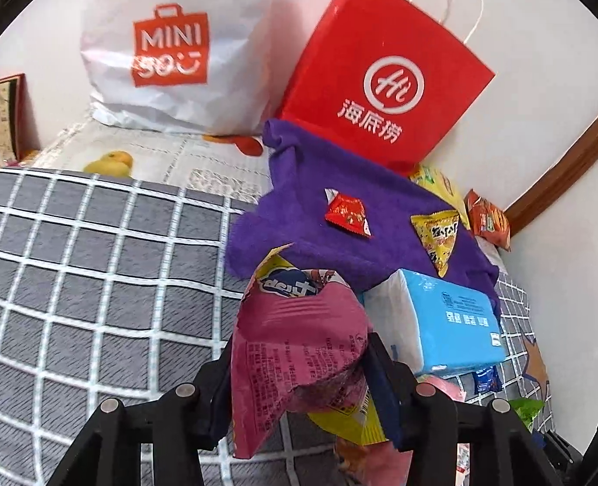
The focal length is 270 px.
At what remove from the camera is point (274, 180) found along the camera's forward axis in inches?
11.03

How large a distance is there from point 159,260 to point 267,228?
0.086 m

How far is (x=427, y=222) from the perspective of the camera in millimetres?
343

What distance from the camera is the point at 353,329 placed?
9.9 cm

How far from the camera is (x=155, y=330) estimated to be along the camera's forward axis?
149 mm

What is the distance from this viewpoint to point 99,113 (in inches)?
9.63

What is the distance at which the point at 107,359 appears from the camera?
125mm

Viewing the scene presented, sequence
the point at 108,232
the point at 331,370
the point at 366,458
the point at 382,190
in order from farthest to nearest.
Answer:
the point at 382,190 → the point at 108,232 → the point at 366,458 → the point at 331,370

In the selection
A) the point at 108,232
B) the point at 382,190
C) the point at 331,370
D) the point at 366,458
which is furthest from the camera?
the point at 382,190

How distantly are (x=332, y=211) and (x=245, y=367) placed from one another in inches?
8.64

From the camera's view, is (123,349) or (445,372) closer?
(123,349)

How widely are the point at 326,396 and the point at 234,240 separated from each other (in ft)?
0.441

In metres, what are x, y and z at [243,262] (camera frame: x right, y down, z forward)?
(-0.042, 0.014, 0.199)

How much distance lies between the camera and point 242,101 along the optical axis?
0.288 m

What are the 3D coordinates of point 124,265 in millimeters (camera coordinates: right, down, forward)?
(-127, 13, 166)

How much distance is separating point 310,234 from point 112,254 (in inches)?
6.22

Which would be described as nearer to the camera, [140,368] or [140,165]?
[140,368]

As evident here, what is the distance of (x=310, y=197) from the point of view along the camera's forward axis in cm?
30.6

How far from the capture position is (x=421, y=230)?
0.352 meters

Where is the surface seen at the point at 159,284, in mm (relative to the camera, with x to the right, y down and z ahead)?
(-99, 27, 170)

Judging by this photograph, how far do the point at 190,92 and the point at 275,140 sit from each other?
11.8 cm

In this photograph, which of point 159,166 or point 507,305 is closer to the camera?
point 159,166

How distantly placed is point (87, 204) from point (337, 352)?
21.9 cm
